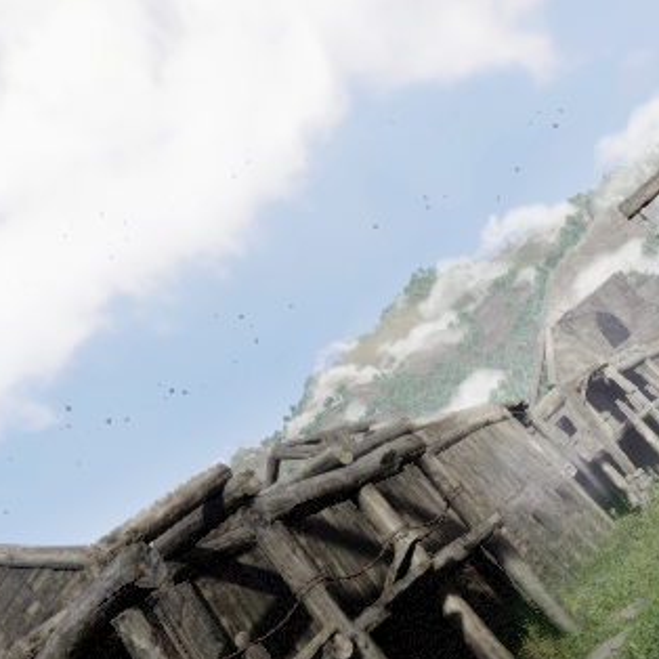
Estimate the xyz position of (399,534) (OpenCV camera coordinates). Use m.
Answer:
(1.18, 3.43, 10.84)

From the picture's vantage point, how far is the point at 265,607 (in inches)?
441

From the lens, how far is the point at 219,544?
38.2 feet

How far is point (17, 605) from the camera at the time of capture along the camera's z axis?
13282mm

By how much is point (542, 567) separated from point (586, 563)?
1882mm

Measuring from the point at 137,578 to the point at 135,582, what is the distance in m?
0.06

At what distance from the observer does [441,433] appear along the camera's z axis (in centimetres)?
1887

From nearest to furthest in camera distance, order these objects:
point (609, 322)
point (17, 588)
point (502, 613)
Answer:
point (17, 588) → point (502, 613) → point (609, 322)

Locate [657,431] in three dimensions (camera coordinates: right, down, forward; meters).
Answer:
(15.58, 4.86, 29.33)

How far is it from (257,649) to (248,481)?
8.41 feet

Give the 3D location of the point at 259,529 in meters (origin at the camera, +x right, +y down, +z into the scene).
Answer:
(-0.96, 2.95, 9.84)

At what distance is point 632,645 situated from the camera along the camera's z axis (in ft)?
23.8

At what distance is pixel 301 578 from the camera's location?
911cm

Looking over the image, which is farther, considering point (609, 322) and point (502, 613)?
point (609, 322)

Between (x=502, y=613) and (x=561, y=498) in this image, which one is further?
(x=561, y=498)

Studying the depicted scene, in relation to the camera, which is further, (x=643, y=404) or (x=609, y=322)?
(x=609, y=322)

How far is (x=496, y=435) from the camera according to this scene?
67.9ft

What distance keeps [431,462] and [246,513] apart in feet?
14.5

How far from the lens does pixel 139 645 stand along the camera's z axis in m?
7.55

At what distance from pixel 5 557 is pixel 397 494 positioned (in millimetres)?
7756

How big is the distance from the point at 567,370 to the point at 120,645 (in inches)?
948

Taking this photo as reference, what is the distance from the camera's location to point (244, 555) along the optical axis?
11871 mm

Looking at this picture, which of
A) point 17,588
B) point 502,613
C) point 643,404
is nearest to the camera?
point 17,588
